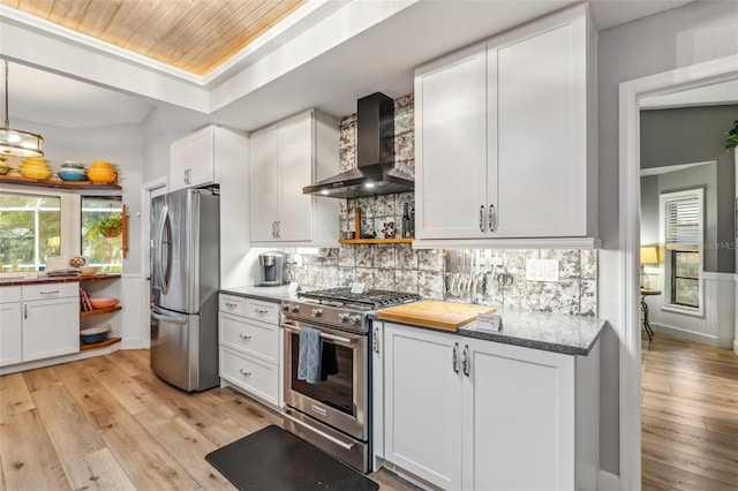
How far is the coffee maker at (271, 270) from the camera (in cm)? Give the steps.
Edge pixels: (273, 251), (273, 286)
Actual span ≈ 34.4 cm
Span in pixels = 286 - 251 = 35 px
Focal length ≈ 360 px
Distance from the camera = focal length × actual span / span in pixels = 360 × 34.4 / 35 = 353.8 cm
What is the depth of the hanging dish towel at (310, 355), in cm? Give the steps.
Edge pixels: (310, 328), (308, 383)
Actual span ≈ 36.1 cm
Span in pixels = √((310 - 308)² + (383 - 328)²) = 55 px
Distance from the camera = focal length × actual span / span in pixels = 360 × 36.1 / 55 = 236.3 cm
